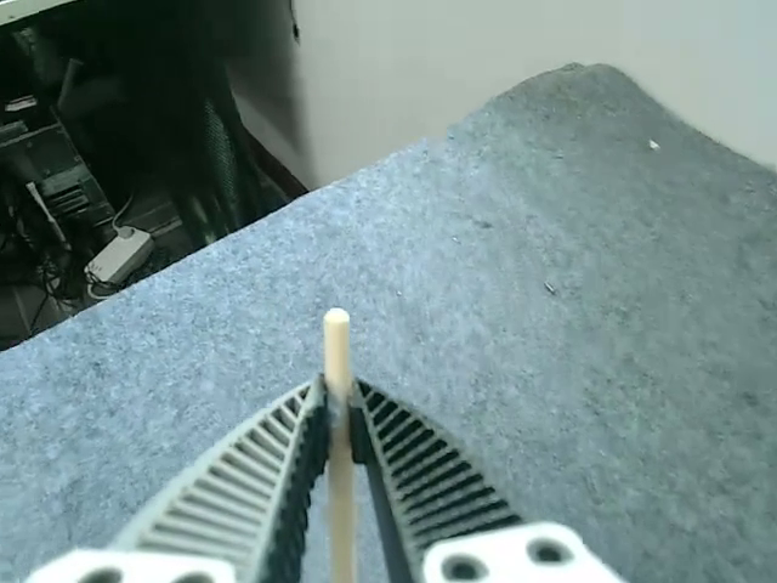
- What's the actual width across the white power strip?
(A) 0.09 metres (B) 0.34 metres (C) 0.18 metres (D) 0.05 metres
- A
- Quick question, how long is the white power strip?
(A) 0.29 metres (B) 0.52 metres (C) 0.92 metres (D) 0.16 metres
- D
- Okay, the stick versus the white power strip: which one's closer to the camera?
(A) the white power strip (B) the stick
- B
